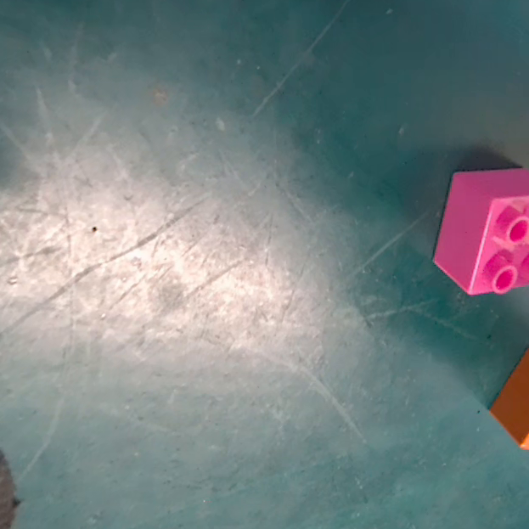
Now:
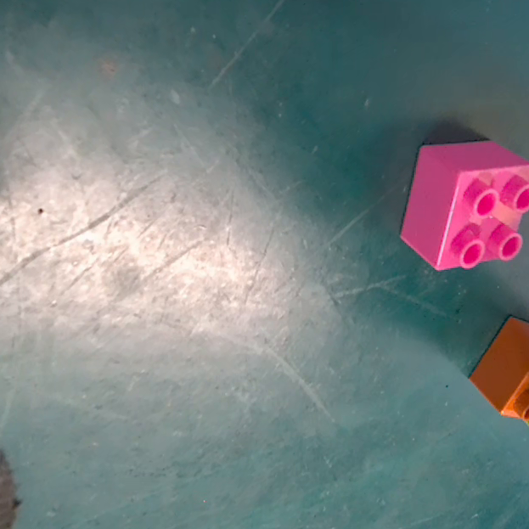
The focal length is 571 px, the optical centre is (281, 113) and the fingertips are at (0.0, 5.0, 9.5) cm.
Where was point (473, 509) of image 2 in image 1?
out of view
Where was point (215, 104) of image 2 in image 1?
[257, 131]
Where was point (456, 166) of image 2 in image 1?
[489, 192]
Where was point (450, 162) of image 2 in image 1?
[483, 188]
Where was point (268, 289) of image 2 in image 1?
[304, 309]
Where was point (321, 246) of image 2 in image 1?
[355, 269]
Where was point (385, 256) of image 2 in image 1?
[417, 279]
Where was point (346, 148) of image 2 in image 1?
[381, 174]
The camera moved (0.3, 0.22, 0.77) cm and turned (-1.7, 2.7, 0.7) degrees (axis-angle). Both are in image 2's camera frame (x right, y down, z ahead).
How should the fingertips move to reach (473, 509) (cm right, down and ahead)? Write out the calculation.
Same point in image 1: out of view, so can't triangulate
Estimated depth ≈ 28.8 cm
Right of the camera ≈ 9.7 cm
Down from the camera ≈ 18.7 cm
From the fingertips = (right, down, depth) - fingertips = (9.7, 18.7, 28.8) - (0.0, 5.0, 9.5) = (9.7, 13.7, 19.3) cm
Would closing now pinch that exact spot? no
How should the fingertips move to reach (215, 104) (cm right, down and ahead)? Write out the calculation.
Same point in image 1: (257, 131)
Lens distortion: small
With the camera's turn undone = (257, 131) rotated by (1.7, -2.7, -0.7) degrees = (230, 115)
Shift in x = 230 - 215 = 15 px
Pixels from centre = 230 - 281 = -51 px
Depth = (focal length * move right - pixels from centre * move ahead) / shift = (571 * 0.3 - (-51) * 0.77) / 15 = (171.3 - (-39.27)) / 15 = 210.57 / 15 = 14.0 cm
Right of the camera = (x - centre x) * depth / focal length = (215 - 281) * 14.0 / 571 = -1.6 cm
Down from the camera = (y - centre y) * depth / focal length = (104 - 113) * 14.0 / 571 = -0.2 cm
From the fingertips = (right, down, depth) - fingertips = (-1.6, -0.2, 14.0) - (0.0, 5.0, 9.5) = (-1.6, -5.2, 4.5) cm
Would closing now pinch that exact spot? no
